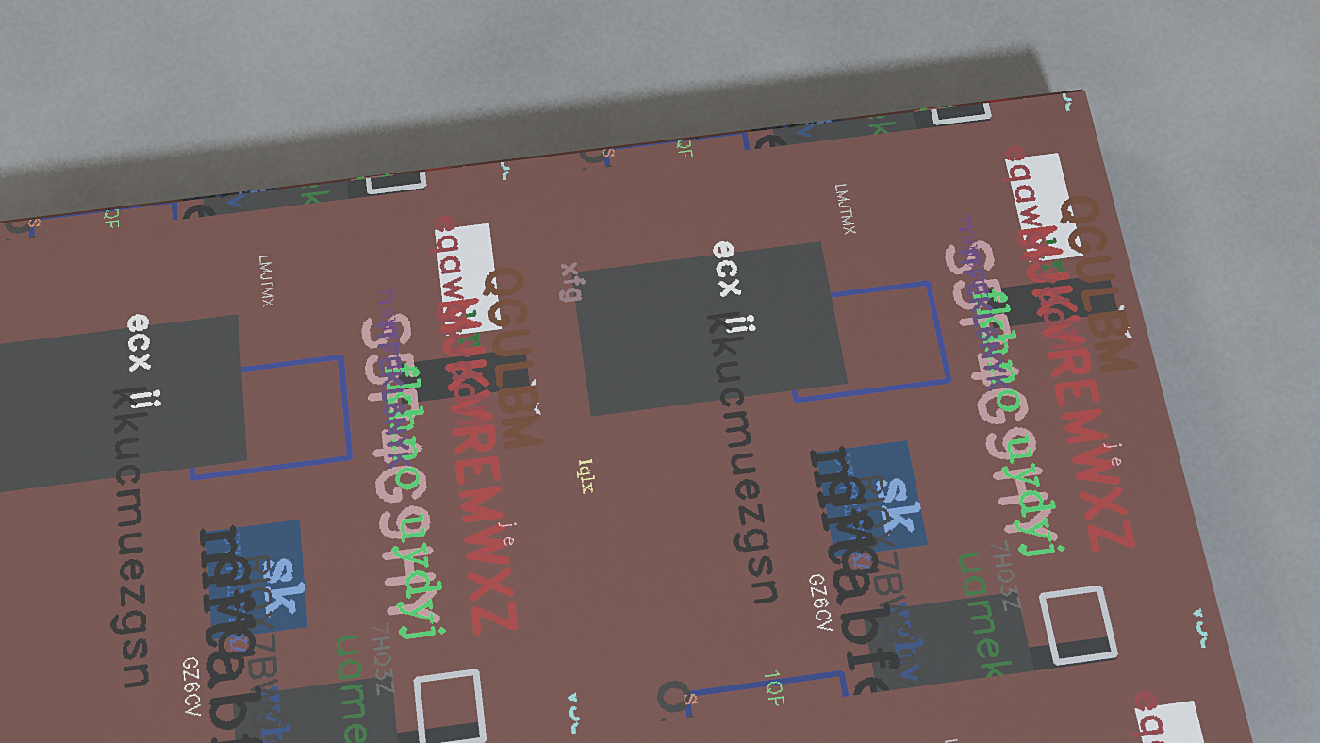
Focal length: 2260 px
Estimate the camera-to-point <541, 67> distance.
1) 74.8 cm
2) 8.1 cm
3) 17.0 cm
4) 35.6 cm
4
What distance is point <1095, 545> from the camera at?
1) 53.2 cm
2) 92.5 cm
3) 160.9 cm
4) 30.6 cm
4
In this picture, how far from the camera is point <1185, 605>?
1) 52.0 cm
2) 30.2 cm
2
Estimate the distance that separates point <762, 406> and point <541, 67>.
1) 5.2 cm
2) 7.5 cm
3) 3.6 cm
2
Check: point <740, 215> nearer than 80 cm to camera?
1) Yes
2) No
1
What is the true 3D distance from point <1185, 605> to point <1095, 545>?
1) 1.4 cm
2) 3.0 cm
1
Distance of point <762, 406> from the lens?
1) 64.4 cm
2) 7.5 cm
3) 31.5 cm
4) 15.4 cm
3
